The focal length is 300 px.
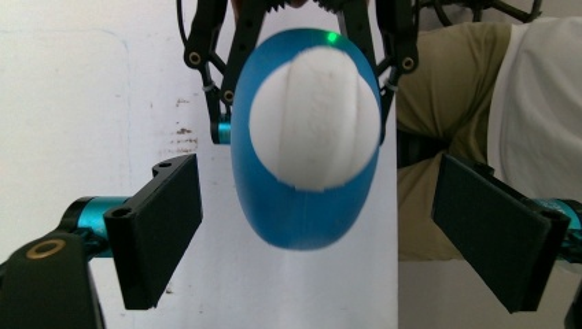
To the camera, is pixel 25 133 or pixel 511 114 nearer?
pixel 25 133

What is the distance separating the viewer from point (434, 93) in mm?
456

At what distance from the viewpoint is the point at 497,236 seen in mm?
77

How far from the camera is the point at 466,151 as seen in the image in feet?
1.515

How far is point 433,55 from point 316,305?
39.1 cm

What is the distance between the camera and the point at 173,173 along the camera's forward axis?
0.089 metres

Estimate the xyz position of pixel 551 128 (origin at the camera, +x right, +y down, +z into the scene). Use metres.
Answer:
(0.321, -0.045, 0.365)

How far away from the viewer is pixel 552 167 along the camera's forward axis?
367 mm

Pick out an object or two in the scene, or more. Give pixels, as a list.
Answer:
- white cap [312,126]

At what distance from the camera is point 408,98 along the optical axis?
0.471 metres

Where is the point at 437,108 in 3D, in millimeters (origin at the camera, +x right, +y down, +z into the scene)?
(229, -87, 465)

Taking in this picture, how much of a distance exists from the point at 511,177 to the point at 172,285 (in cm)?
46.8

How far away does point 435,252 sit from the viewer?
18.07 inches

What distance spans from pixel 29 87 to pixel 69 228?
365 mm

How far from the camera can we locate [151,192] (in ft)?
0.258

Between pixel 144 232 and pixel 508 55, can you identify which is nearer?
pixel 144 232

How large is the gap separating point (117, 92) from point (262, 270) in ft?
0.846
